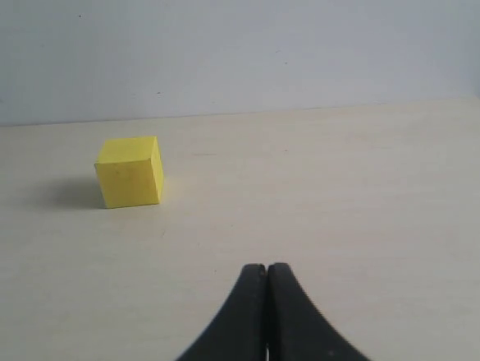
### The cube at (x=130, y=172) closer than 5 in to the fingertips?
no

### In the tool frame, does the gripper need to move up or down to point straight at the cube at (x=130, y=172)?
down

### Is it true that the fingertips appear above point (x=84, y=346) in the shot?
yes

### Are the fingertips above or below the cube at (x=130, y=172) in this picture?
below

